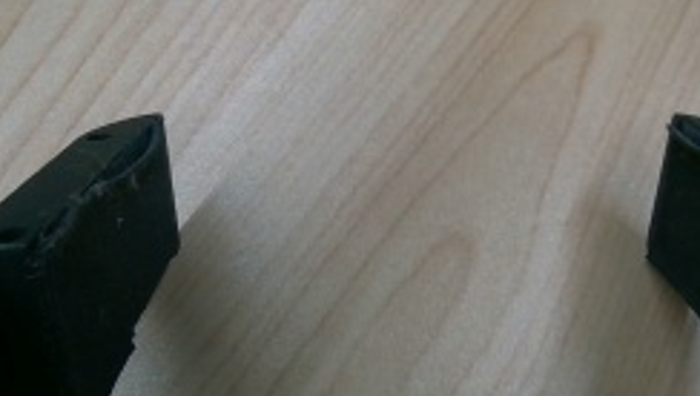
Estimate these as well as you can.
Between pixel (64, 27) and pixel (434, 394), the nearer to the camera turns out to be pixel (434, 394).
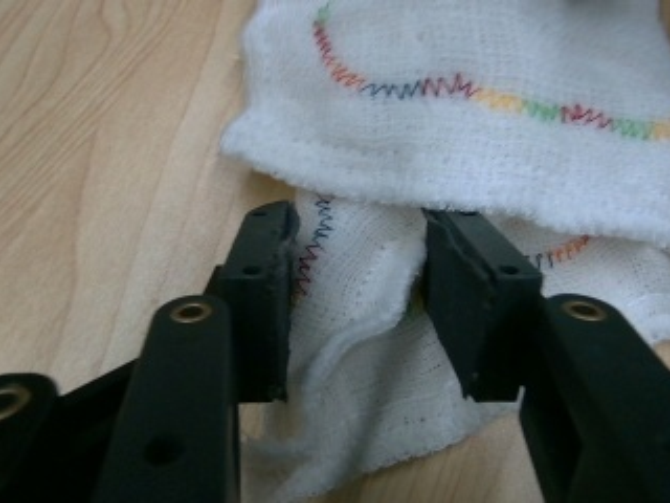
Between pixel (503, 130) and pixel (474, 361), the nearer to the camera turns out to be pixel (474, 361).
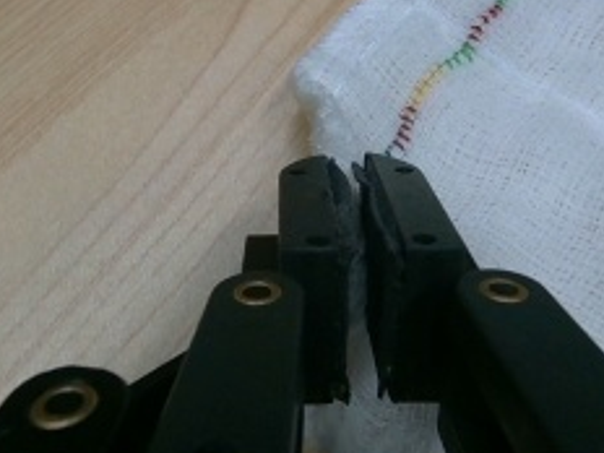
Between pixel (363, 446) and pixel (462, 24), the nearer to the camera turns out to be pixel (363, 446).
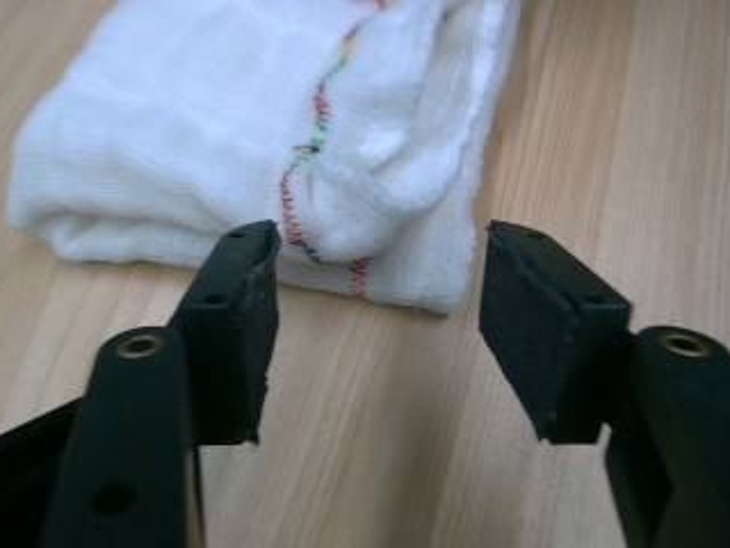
Between pixel (274, 334) and pixel (149, 62), the nearer to the camera turns out to be pixel (274, 334).
